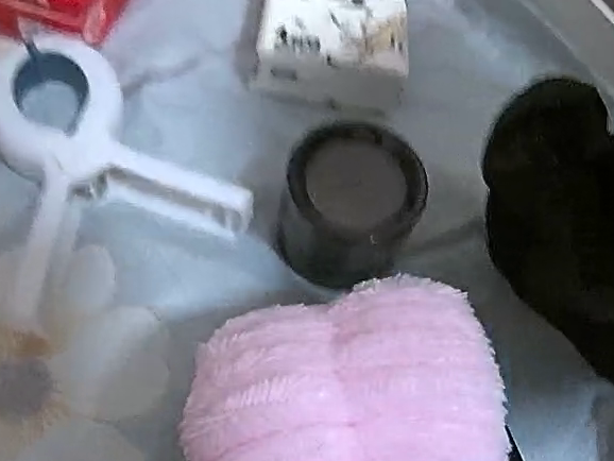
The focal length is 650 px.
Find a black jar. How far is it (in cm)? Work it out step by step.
Position in the image: (356, 204)
Edges: (286, 193), (419, 220)
Apparent size = sqrt((419 - 286)**2 + (220 - 193)**2) = 136 px
True size ~ 3.6 cm
Distance from the camera = focal length * true size / apparent size = 650 * 3.6 / 136 = 17.2 cm
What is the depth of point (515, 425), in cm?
18.5
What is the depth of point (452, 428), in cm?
9.9
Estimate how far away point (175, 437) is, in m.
0.16
